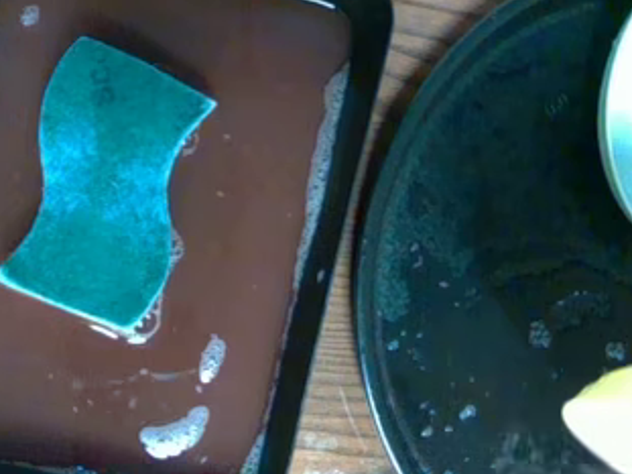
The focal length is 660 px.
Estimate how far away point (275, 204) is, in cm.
33.1
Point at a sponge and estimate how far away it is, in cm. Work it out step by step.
Location: (106, 186)
Edge pixels: (71, 312), (141, 59)
Size in pixels = √((141 - 71)² + (312 - 59)²) = 263 px
Actual size ≈ 12.3 cm
Distance from the camera = focal length × actual size / size in pixels = 660 × 12.3 / 263 = 30.9 cm
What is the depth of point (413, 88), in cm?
34.2
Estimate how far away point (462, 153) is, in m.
0.344
